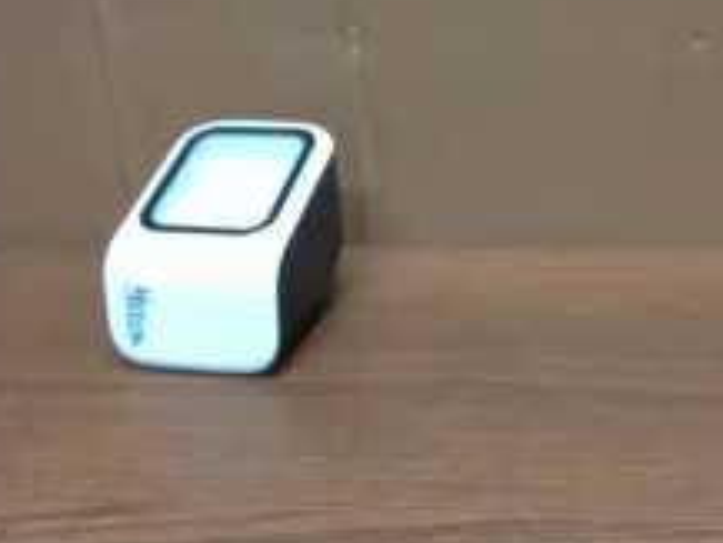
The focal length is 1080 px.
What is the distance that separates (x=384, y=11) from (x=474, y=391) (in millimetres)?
229

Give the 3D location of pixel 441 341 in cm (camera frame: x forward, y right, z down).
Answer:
(53.5, 4.2, 3.5)

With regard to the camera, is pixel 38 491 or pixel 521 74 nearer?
pixel 38 491

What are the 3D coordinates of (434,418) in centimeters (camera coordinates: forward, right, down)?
(47.4, 3.4, 6.4)

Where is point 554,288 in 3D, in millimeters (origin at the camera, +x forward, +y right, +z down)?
(577, 106, 9)

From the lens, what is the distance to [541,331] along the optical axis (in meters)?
0.53

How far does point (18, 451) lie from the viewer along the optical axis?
490 mm

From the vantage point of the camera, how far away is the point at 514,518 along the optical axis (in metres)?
0.40

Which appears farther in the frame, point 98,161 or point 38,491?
point 98,161

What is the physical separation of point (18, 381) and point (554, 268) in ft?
0.92

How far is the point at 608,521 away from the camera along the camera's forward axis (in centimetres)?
39.3

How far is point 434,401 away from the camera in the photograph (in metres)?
0.49

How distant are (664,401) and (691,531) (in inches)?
3.59

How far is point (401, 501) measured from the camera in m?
0.42

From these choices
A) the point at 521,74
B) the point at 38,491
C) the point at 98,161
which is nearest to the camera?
the point at 38,491

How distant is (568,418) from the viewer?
0.46 meters

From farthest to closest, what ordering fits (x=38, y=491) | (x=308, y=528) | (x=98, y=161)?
1. (x=98, y=161)
2. (x=38, y=491)
3. (x=308, y=528)

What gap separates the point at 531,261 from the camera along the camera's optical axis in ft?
2.01

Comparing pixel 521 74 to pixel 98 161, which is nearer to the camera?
pixel 521 74

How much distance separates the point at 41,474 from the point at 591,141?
13.04 inches

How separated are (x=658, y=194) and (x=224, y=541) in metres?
0.33

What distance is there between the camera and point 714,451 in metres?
0.42

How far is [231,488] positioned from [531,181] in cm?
27.0
